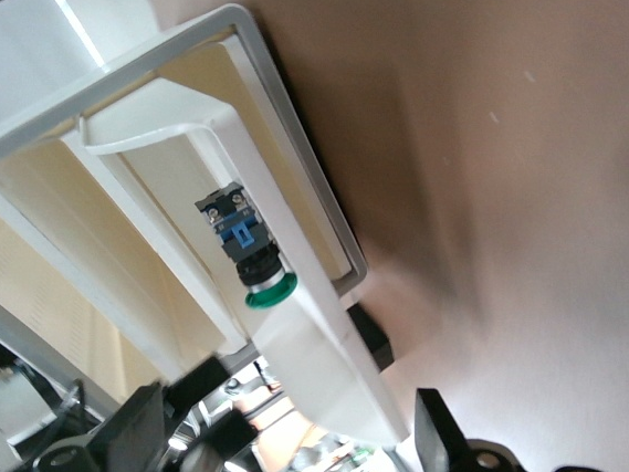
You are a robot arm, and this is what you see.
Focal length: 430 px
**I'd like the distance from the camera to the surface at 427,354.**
It's about 0.431 m away.

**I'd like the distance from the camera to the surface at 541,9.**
It's about 0.128 m away.

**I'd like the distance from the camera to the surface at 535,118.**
It's about 0.152 m away.

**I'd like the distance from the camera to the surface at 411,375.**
It's about 0.541 m away.

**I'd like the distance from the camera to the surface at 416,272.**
It's about 0.335 m away.

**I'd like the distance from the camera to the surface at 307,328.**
It's about 0.396 m away.

